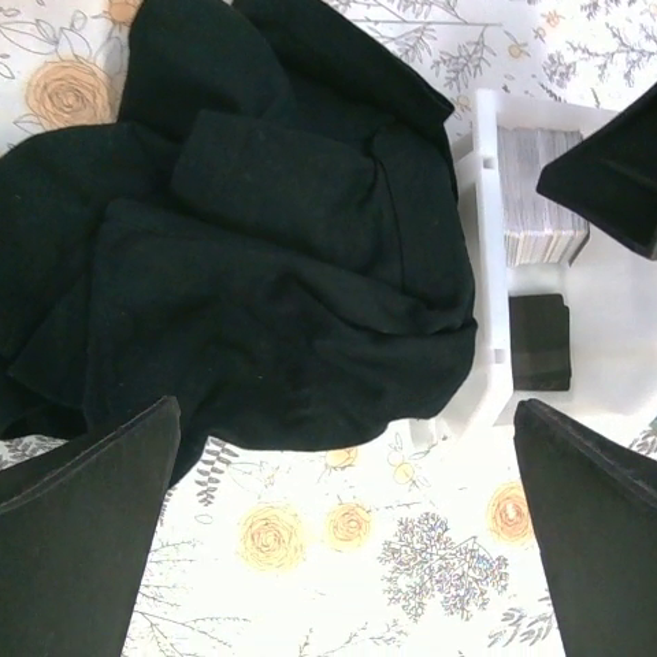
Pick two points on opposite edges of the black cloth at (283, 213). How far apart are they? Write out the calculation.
Physical span ≈ 23.0 cm
Edge pixels: (46, 434), (424, 83)
Span in pixels = √((424 - 46)² + (434 - 83)²) = 516 px
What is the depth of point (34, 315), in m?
0.25
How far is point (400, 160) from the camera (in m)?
0.26
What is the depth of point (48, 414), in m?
0.25
